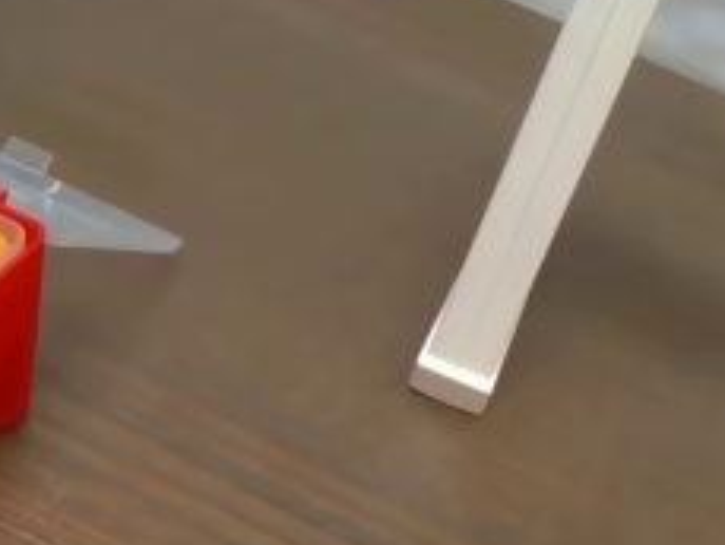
### depth of point (457, 14) relative to point (660, 308), how much more
a. 16 centimetres
b. 29 centimetres
a. 16 centimetres

### How much extra distance from the camera does point (245, 30) have compared with point (55, 207)?
a. 14 centimetres
b. 21 centimetres
a. 14 centimetres

### What distance is point (536, 533) from the camera at?
a. 29 centimetres
b. 43 centimetres
c. 14 centimetres
d. 20 centimetres
a. 29 centimetres

